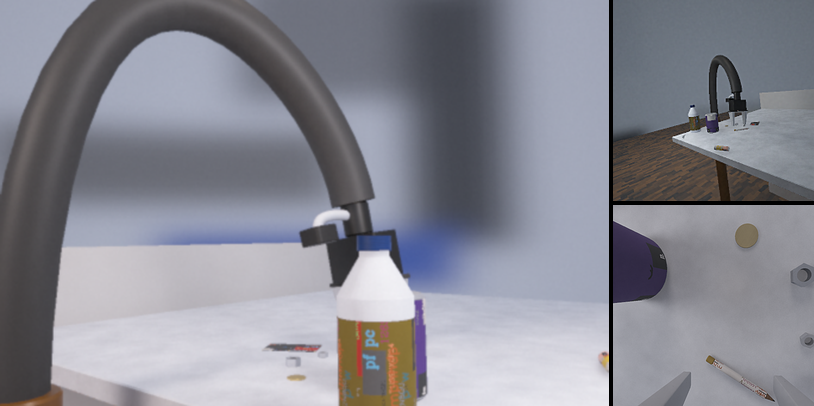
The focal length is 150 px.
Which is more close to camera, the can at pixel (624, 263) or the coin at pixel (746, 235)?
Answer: the can
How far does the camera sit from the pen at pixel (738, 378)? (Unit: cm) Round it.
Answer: 16 cm
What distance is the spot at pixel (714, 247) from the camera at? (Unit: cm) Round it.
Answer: 16 cm
